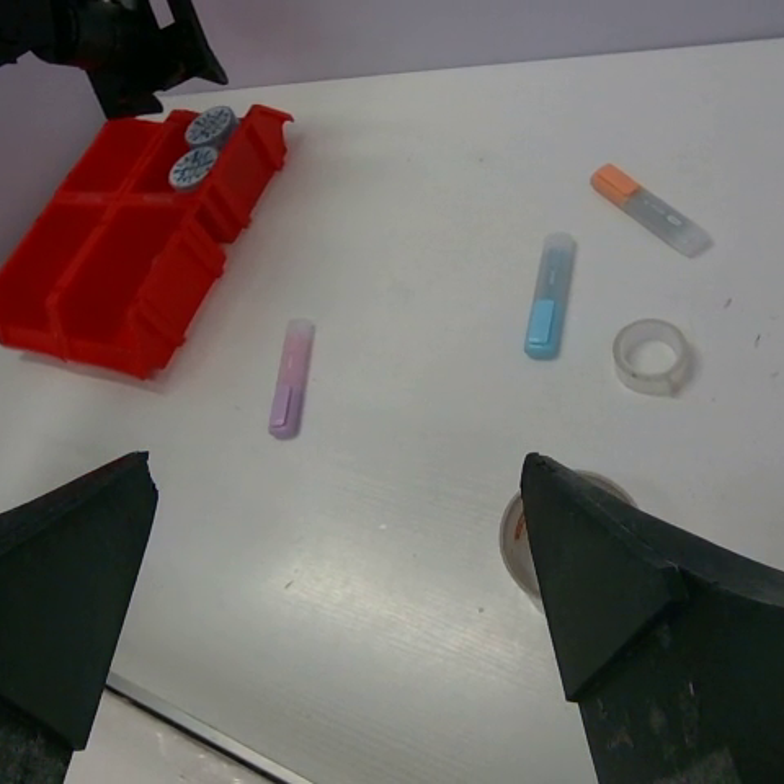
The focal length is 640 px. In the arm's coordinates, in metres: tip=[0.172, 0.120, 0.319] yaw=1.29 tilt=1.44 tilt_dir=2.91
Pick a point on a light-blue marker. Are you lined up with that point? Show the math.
Light-blue marker: at (559, 252)
Where the gripper would land if it went straight down: (546, 667)
Gap right in the picture: about 0.058 m
Gap up in the picture: about 0.315 m
Picture right, in the arm's axes = (cos(yaw), sin(yaw)) = (cos(1.29), sin(1.29)) = (0.277, 0.961)
Picture up, in the arm's axes = (-sin(yaw), cos(yaw)) = (-0.961, 0.277)
Move = gap right * picture right + gap up * picture up = 0.058 * (0.277, 0.961) + 0.315 * (-0.961, 0.277) = (-0.287, 0.143) m
Goal = tip + move = (0.172, 0.120) + (-0.287, 0.143) = (-0.115, 0.263) m
Length of the move = sqrt((-0.287)^2 + 0.143^2) = 0.321 m
Lined up (within 0.02 m)? 0.321 >= 0.02, so no
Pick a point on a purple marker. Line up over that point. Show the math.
Purple marker: at (286, 412)
Where the gripper would land if it went straight down: (546, 667)
Gap right in the picture: about -0.184 m
Gap up in the picture: about 0.209 m
Picture right, in the arm's axes = (cos(yaw), sin(yaw)) = (cos(1.29), sin(1.29)) = (0.277, 0.961)
Picture up, in the arm's axes = (-sin(yaw), cos(yaw)) = (-0.961, 0.277)
Move = gap right * picture right + gap up * picture up = -0.184 * (0.277, 0.961) + 0.209 * (-0.961, 0.277) = (-0.252, -0.119) m
Goal = tip + move = (0.172, 0.120) + (-0.252, -0.119) = (-0.080, 0.001) m
Length of the move = sqrt((-0.252)^2 + (-0.119)^2) = 0.279 m
Lined up already (within 0.02 m)? 0.279 >= 0.02, so no
